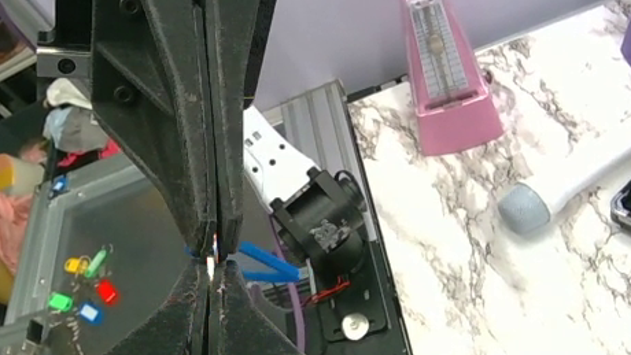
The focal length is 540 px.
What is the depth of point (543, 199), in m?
0.514
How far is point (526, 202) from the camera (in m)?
0.520
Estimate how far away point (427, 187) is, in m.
0.632
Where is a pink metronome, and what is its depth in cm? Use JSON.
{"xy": [457, 115], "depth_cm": 60.2}
